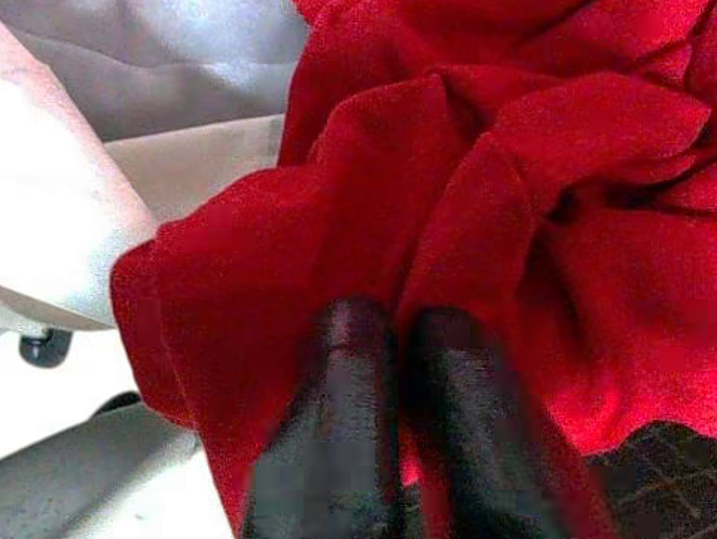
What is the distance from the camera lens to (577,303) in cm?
11.4

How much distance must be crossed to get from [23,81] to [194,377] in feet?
0.308

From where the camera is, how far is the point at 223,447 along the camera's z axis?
0.315ft

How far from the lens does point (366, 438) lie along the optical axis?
6.1 cm

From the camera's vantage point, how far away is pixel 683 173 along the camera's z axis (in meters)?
0.128

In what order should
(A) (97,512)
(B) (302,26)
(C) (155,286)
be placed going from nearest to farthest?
1. (C) (155,286)
2. (B) (302,26)
3. (A) (97,512)

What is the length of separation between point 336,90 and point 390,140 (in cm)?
4.1

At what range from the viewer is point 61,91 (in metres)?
0.152

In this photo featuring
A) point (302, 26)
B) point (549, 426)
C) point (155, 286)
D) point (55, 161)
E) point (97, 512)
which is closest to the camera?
point (549, 426)

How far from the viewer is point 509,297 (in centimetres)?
10.5

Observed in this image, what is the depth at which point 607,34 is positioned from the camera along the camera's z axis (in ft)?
0.507

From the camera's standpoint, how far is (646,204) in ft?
0.417

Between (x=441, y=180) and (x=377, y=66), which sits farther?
(x=377, y=66)

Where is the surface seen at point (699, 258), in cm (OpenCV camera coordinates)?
(6.6, -0.2, 11.7)

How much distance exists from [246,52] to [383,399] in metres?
0.174

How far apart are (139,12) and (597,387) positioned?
203 mm

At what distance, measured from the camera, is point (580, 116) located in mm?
123

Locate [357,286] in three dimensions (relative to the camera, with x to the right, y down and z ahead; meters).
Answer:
(0.000, 0.003, 0.104)

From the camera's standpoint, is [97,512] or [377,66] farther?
[97,512]

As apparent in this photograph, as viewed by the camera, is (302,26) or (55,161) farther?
(302,26)

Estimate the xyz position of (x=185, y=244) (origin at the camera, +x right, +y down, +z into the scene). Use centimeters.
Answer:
(-2.9, -0.4, 10.0)

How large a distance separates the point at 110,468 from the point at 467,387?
392 millimetres

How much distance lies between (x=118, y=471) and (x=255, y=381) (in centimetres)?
35.4
